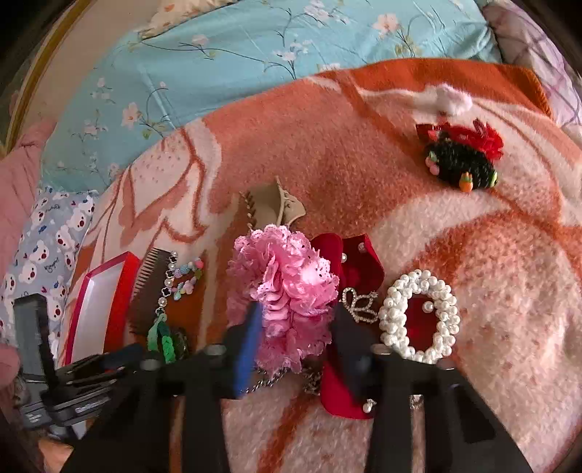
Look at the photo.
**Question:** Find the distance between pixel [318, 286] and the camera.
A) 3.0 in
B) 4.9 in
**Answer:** B

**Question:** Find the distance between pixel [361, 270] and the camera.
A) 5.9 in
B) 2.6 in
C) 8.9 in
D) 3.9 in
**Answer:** A

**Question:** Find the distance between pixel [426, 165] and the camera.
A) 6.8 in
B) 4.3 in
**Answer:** A

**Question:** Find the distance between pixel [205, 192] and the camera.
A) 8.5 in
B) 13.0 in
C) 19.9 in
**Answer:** B

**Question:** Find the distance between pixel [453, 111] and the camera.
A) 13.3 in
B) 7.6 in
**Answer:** B

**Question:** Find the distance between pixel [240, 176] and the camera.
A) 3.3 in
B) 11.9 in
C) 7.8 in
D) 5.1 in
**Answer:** B

